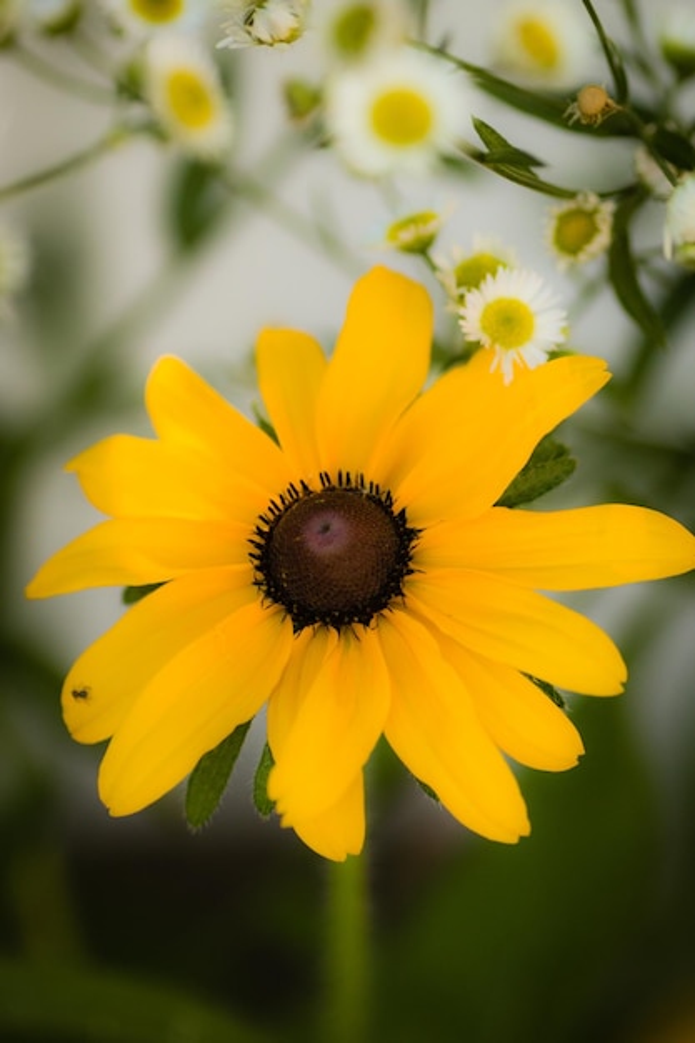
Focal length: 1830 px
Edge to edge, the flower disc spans 0.7 inches.
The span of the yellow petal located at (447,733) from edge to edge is 0.4 inches.
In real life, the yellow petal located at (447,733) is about 1.1 inches long.
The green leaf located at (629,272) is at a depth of 8.8 inches.
